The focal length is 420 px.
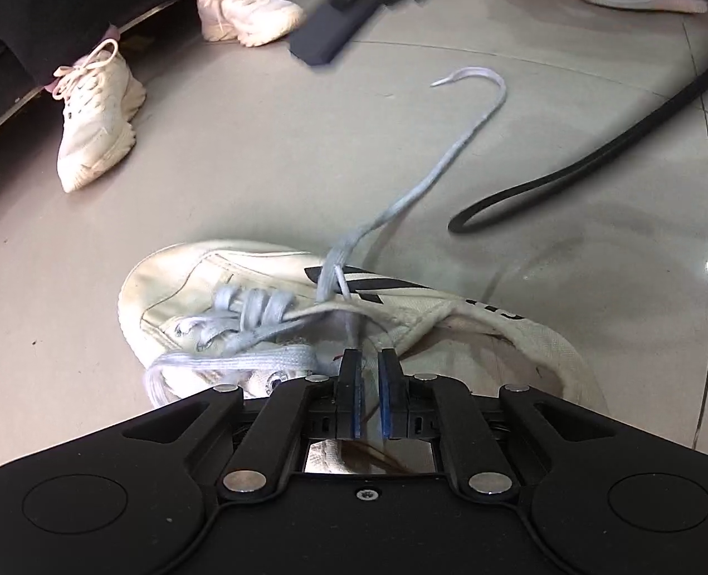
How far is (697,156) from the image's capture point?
23.5cm

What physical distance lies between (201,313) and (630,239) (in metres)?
0.244

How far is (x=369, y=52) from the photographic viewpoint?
41.5 cm

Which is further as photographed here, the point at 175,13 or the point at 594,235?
the point at 175,13

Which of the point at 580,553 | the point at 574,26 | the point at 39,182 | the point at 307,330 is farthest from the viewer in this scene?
the point at 39,182

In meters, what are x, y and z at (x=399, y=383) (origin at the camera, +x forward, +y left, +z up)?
(0.113, -0.012, -0.027)

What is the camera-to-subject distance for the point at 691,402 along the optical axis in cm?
15.0

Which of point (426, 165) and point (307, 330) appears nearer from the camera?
point (307, 330)

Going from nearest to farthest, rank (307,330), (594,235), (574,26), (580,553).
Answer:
(580,553) < (307,330) < (594,235) < (574,26)

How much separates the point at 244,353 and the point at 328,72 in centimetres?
34.7

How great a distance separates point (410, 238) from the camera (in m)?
0.247

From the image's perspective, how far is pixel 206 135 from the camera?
0.380m

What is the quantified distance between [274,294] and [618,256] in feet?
0.622

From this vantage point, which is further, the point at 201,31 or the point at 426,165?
the point at 201,31

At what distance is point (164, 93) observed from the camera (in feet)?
1.595

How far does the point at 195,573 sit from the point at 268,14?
0.598 metres

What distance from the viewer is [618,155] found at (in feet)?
0.824

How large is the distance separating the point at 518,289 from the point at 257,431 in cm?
17.3

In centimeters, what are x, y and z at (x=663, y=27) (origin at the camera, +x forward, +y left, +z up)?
(37.2, -42.7, 35.1)

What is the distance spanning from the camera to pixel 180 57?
1.874 ft

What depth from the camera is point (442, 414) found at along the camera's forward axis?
3.37 inches

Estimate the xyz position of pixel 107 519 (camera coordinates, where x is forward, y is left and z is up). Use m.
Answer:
(0.046, 0.036, -0.034)

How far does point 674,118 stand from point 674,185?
0.100m
